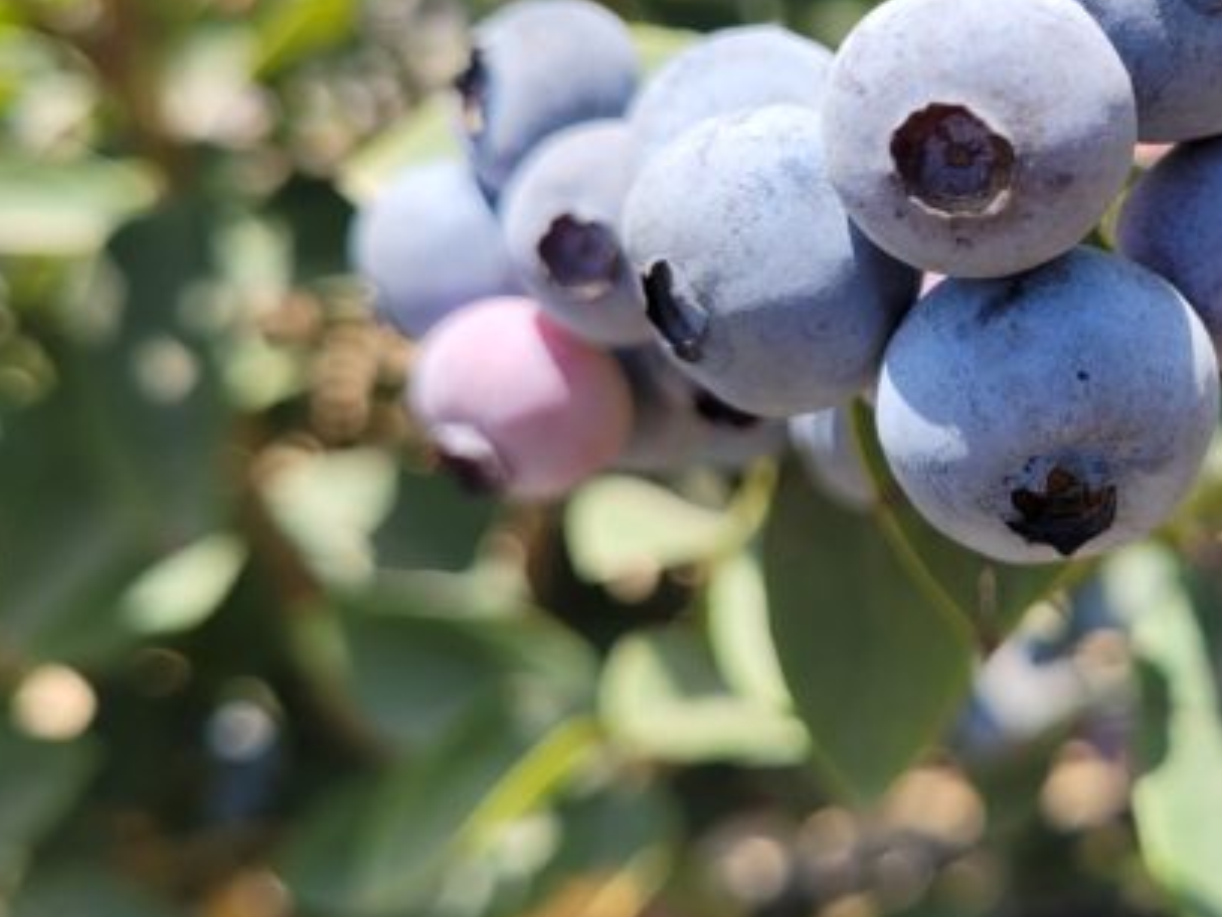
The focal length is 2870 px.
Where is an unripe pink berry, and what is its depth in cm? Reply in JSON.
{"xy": [517, 399], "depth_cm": 17.1}
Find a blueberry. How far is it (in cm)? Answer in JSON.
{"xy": [1048, 408], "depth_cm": 13.9}
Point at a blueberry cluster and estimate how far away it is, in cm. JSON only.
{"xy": [951, 215], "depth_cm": 13.8}
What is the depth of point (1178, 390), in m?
0.141
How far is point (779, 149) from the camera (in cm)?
14.6
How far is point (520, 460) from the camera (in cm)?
17.2
